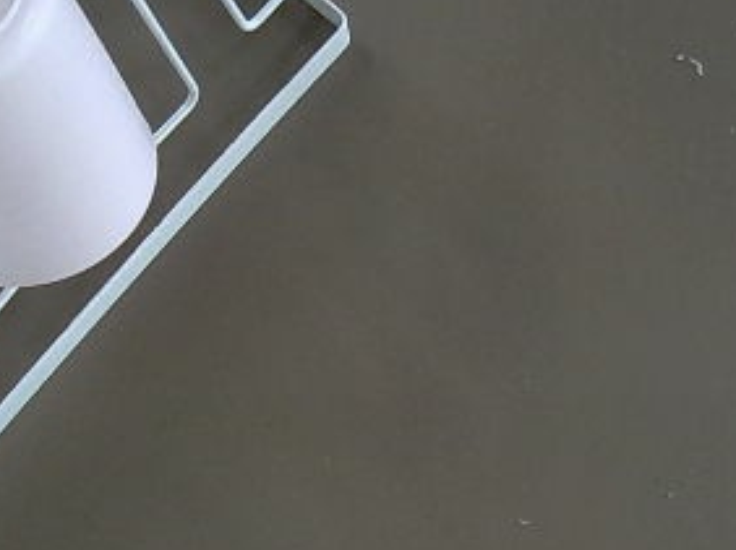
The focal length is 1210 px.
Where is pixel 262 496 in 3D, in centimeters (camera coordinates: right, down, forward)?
(-3.6, 7.6, 41.4)

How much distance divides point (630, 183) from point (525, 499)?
0.12 m

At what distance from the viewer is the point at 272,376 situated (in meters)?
0.42

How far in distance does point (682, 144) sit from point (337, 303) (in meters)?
0.14

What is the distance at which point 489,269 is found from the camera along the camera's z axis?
43.0 centimetres

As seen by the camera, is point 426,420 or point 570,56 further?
point 570,56

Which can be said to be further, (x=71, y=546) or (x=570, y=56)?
(x=570, y=56)

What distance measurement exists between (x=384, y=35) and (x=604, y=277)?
121mm

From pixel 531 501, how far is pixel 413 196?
4.59 inches

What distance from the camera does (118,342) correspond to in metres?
0.43

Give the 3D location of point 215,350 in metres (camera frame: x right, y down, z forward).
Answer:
(-0.053, 0.027, 0.428)

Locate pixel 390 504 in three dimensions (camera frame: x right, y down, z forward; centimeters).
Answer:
(0.8, 7.9, 41.1)

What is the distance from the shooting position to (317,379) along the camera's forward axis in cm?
42.4

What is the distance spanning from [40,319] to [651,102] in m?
0.23

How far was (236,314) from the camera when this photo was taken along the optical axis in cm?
43.1

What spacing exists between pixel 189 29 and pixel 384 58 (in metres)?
0.07

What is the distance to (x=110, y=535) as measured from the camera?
1.358ft

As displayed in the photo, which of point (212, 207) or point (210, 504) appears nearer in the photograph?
point (210, 504)

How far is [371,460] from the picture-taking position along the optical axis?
41.5cm

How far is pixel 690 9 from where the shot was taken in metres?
0.45

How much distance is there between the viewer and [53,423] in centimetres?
42.5
